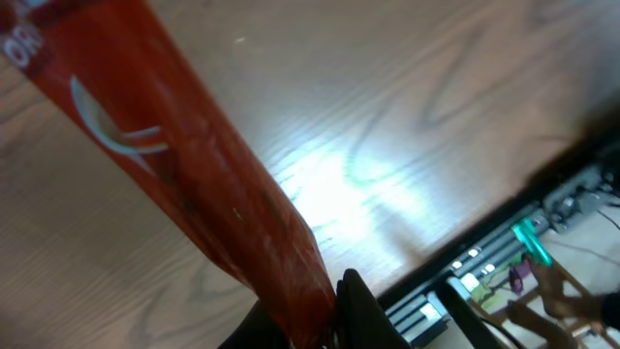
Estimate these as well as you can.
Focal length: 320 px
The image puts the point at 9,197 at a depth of 27 centimeters.
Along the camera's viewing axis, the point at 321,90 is 29 centimeters out.
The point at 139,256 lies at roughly 32 centimeters from the camera.
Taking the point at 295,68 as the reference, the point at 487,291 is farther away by 14 centimeters.
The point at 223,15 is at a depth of 25 centimeters.
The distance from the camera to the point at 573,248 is 43 centimeters.
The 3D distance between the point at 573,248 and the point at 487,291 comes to 13 centimeters.
